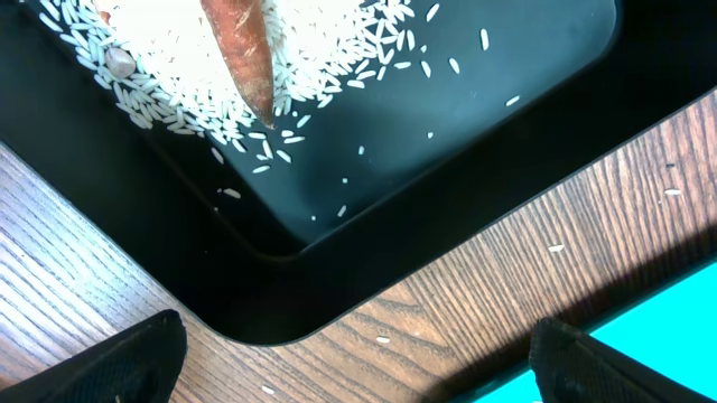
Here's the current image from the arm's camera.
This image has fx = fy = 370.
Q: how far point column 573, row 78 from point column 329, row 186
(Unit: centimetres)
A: Roughly 10.1 cm.
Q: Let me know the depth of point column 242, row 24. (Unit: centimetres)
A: Roughly 10.4 cm.
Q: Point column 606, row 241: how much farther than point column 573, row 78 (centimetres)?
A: Roughly 3.4 cm.
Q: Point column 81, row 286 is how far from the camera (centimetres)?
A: Roughly 15.6 cm.
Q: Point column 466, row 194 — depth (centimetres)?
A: Roughly 12.6 cm.
